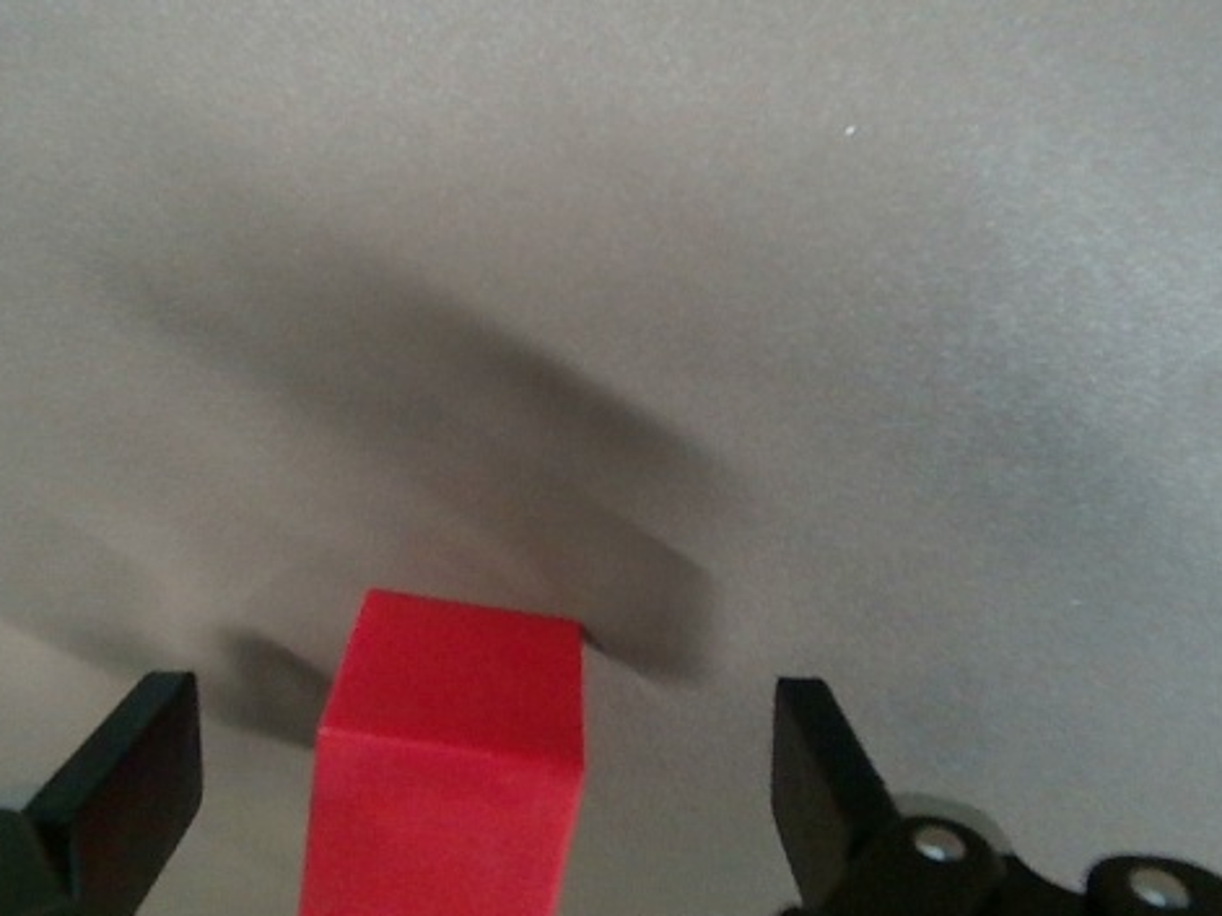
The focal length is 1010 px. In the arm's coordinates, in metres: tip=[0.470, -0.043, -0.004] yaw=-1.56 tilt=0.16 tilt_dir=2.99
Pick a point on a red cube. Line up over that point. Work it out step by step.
Red cube: at (447, 779)
Spot straight below the gripper: (487, 744)
Error right in the image ≈ -0.001 m
Error up in the image ≈ 0.022 m (as if seen from straight overhead; perspective puts the point's pixel below the landing spot)
Image right, in the arm's axes = (cos(yaw), sin(yaw)) = (cos(-1.56), sin(-1.56)) = (0.011, -1.000)
Image up, in the arm's axes = (-sin(yaw), cos(yaw)) = (1.000, 0.011)
Move = error right × image right + error up × image up = -0.001 × (0.011, -1.000) + 0.022 × (1.000, 0.011) = (0.022, 0.001) m
Goal = tip + move = (0.470, -0.043) + (0.022, 0.001) = (0.492, -0.042) m
Length of the move = √(0.022² + 0.001²) = 0.022 m
Lined up before moving (within 0.02 m)? 0.022 ≥ 0.02, so no
